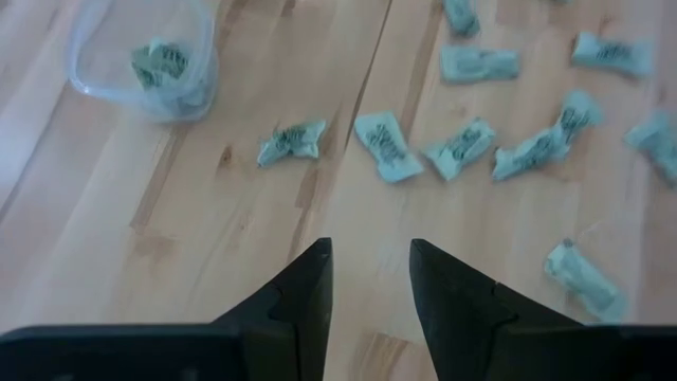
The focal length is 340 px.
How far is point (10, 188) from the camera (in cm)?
24.7
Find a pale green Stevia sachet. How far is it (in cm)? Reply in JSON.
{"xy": [455, 152], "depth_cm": 24.5}
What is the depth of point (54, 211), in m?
0.243
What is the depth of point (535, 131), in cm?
26.1
